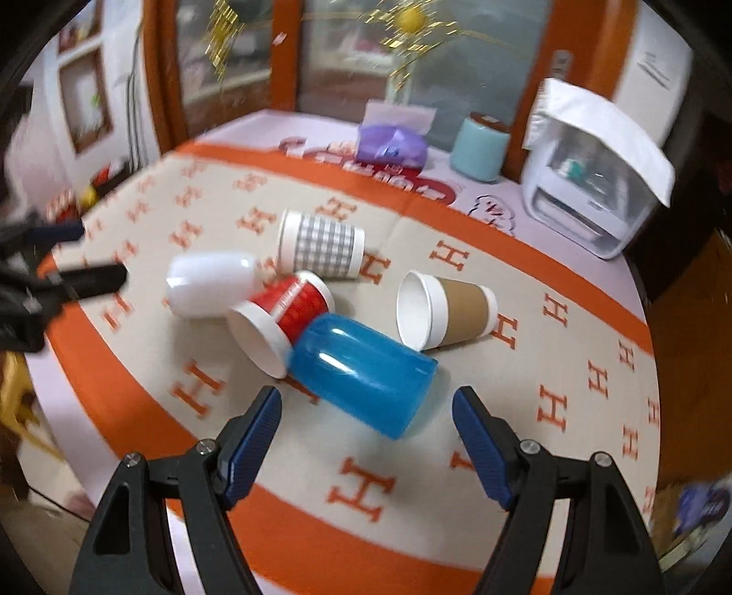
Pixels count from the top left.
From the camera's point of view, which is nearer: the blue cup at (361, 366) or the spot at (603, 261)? blue cup at (361, 366)
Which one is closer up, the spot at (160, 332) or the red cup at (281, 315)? red cup at (281, 315)
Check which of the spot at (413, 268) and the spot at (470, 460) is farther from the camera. spot at (413, 268)
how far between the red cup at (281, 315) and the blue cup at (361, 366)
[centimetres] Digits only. 7.0
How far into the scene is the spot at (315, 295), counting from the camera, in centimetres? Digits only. 23.0
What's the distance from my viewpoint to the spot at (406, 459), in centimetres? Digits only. 21.0
